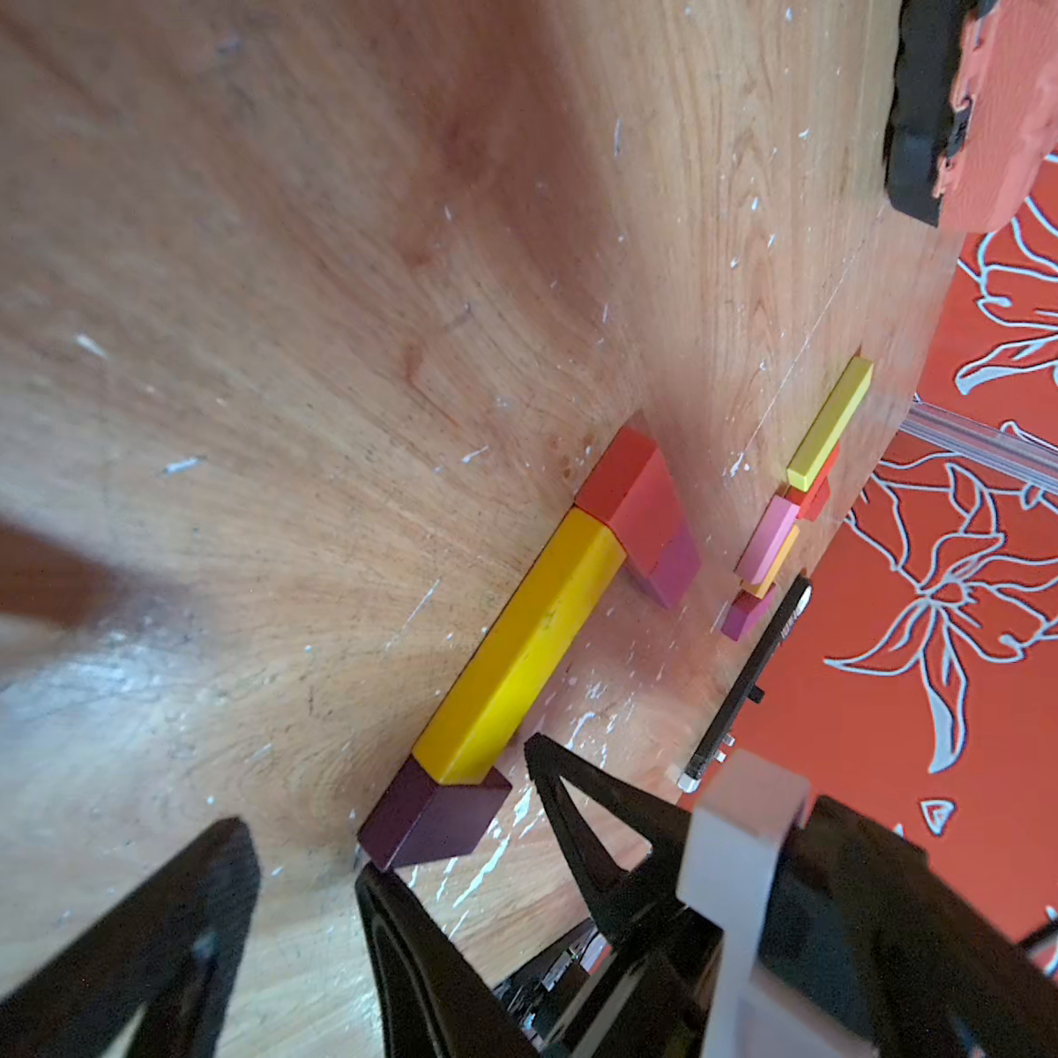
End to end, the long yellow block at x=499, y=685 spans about 8.9 cm.
